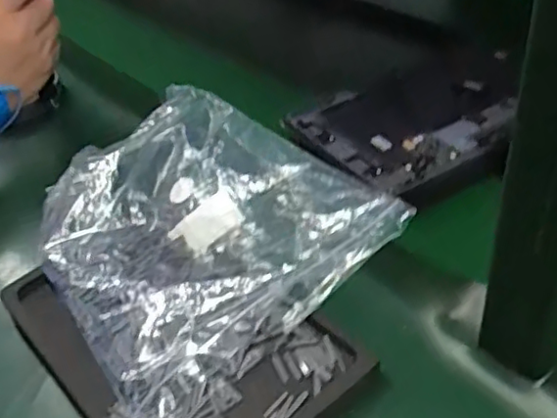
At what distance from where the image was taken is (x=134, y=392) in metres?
0.39

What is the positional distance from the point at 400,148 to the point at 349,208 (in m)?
0.13

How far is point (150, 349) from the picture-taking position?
0.40m

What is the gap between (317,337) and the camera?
0.41 m

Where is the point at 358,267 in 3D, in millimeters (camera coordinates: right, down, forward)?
(54, 40, 427)

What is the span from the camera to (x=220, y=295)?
42.4cm

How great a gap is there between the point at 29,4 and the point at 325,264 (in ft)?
1.31

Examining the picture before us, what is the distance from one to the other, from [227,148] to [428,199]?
17.0cm

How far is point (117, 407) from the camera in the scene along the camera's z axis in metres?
0.38

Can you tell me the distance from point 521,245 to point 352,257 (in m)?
0.12

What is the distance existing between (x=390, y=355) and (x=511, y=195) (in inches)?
5.26

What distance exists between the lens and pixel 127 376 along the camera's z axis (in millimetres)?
390

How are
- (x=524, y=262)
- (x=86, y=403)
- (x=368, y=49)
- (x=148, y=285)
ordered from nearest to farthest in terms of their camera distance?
(x=524, y=262) < (x=86, y=403) < (x=148, y=285) < (x=368, y=49)

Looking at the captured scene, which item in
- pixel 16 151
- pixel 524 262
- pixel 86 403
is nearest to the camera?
pixel 524 262

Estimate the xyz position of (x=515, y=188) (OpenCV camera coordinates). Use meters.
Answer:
(0.120, -0.010, 0.325)

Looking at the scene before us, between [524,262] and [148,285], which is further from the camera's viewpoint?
[148,285]

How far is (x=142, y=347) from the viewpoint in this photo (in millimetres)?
400

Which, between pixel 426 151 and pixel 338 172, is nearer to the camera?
pixel 338 172

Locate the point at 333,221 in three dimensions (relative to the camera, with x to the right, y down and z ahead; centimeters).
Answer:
(3.9, 0.9, 45.1)

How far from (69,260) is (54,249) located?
23 mm

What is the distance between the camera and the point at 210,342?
392mm

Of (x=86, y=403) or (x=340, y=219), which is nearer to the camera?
(x=86, y=403)

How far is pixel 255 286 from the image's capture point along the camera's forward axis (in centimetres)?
43.2
